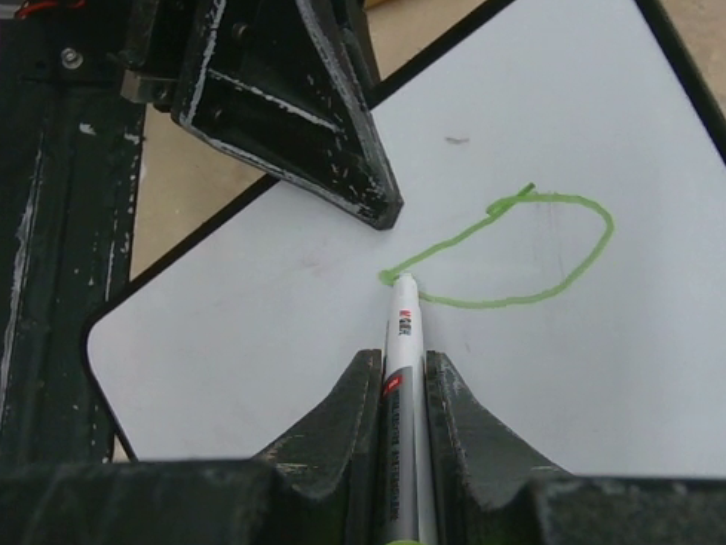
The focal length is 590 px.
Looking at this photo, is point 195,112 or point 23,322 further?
point 23,322

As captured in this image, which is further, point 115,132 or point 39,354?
point 115,132

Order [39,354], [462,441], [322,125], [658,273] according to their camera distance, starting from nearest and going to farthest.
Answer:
[462,441], [658,273], [322,125], [39,354]

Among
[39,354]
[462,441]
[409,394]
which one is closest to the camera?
[462,441]

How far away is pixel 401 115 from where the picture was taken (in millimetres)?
197

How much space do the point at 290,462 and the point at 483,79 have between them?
0.143 meters

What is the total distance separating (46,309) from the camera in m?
0.374

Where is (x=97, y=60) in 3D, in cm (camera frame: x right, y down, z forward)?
(-18.2, -14.6, 42.1)

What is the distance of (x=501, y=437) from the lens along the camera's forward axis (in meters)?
0.088

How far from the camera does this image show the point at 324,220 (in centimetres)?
21.6

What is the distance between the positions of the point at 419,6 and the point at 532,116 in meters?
0.312

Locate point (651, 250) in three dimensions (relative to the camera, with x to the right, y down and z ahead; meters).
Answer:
(0.086, -0.007, 0.167)

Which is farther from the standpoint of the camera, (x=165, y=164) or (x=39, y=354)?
(x=165, y=164)

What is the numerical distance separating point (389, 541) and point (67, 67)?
430mm

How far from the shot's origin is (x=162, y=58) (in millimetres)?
195

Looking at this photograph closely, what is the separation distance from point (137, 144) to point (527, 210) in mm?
315

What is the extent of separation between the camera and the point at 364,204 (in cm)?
19.8

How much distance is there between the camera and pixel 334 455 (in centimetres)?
8.2

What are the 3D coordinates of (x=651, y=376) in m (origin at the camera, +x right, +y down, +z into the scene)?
(0.088, 0.032, 0.170)

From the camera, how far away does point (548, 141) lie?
0.176 metres

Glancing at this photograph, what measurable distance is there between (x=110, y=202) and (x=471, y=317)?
11.53 inches

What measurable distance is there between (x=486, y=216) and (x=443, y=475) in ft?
0.398

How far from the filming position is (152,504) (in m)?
0.034
